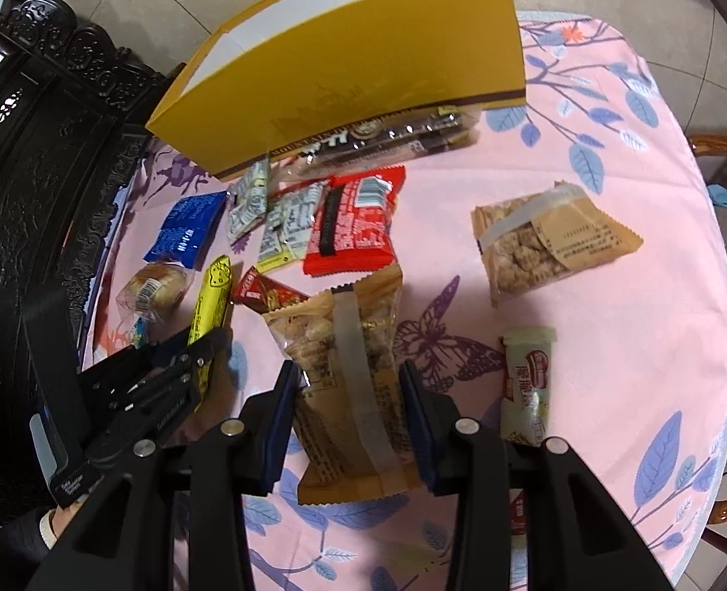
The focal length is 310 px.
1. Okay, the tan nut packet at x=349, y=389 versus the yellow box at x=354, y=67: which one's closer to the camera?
tan nut packet
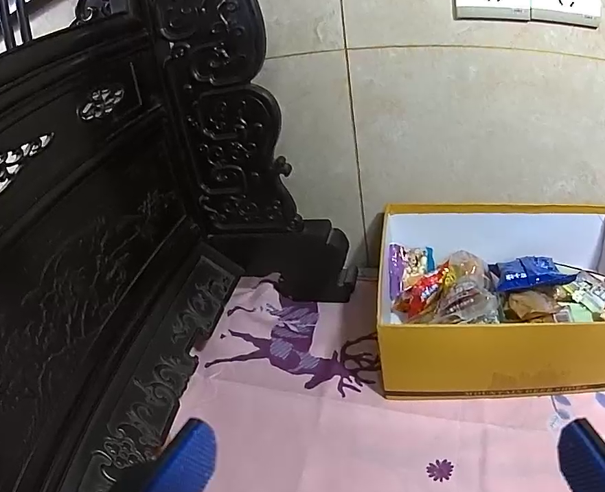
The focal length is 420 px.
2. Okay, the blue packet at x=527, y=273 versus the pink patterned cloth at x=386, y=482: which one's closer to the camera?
pink patterned cloth
